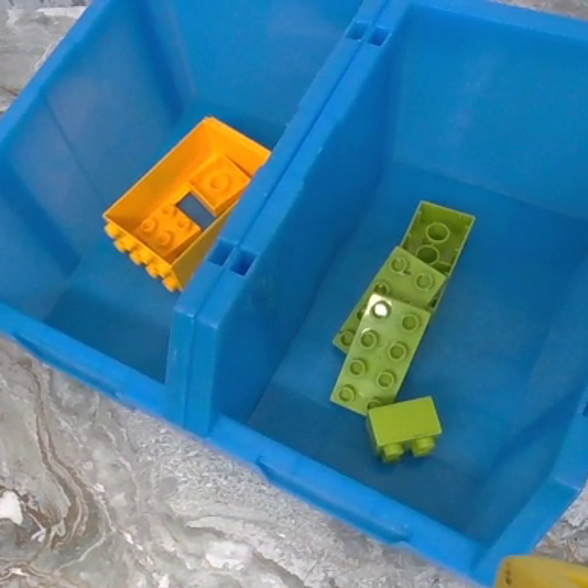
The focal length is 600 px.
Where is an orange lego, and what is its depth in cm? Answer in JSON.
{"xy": [207, 170], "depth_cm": 39.4}
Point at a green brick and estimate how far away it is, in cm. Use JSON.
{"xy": [383, 348], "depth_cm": 31.0}
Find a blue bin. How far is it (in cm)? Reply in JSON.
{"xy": [552, 128], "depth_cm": 30.2}
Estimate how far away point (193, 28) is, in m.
0.37
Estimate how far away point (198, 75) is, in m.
0.41
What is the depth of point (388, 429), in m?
0.29
